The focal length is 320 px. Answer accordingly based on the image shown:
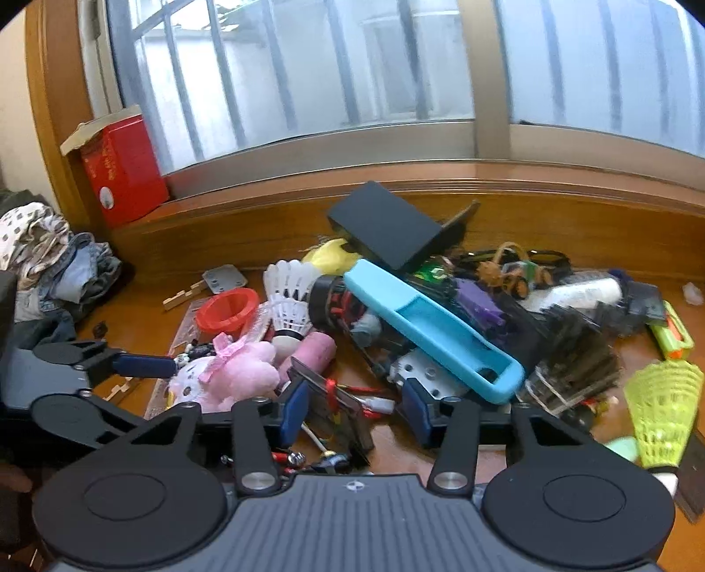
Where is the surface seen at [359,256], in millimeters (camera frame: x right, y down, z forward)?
(3, -45, 291)

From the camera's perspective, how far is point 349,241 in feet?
0.961

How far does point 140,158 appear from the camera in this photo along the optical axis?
0.456m

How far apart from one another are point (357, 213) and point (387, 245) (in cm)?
4.7

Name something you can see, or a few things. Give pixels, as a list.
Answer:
- smoky clear box (335, 405)
- yellow-green shuttlecock (660, 414)

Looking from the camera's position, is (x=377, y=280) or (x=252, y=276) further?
(x=252, y=276)

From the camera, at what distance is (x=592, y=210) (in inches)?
10.18

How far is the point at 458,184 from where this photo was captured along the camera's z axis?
29.8 cm

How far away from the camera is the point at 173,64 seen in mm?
474

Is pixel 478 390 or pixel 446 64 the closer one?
pixel 478 390

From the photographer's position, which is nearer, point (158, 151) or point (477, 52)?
point (477, 52)

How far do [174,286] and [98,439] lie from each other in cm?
37.3

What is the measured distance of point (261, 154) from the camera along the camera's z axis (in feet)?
1.514

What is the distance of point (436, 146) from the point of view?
393mm

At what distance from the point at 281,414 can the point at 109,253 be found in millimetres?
570

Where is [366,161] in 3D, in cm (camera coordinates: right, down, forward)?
(1.5, -20.3, 42.7)

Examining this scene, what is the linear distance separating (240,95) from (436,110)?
370 mm

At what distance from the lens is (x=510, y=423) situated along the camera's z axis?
0.081 meters
